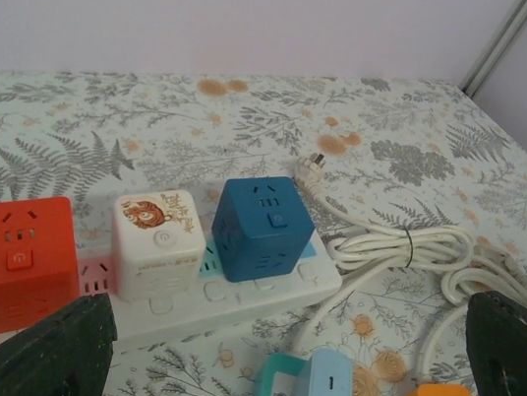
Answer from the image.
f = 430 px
[request] With the cyan plug seen at (325, 377) as the goal, is the required motion of the teal power strip seen at (212, 271) to the left or to the right in the image?
[reply] right
[request] down or up in the image to keep the gripper away from the cyan plug seen at (325, 377)?
[reply] up
[request] In the image, to move the cyan plug seen at (325, 377) to the teal power strip seen at (212, 271), is the direction down or up?
[reply] up
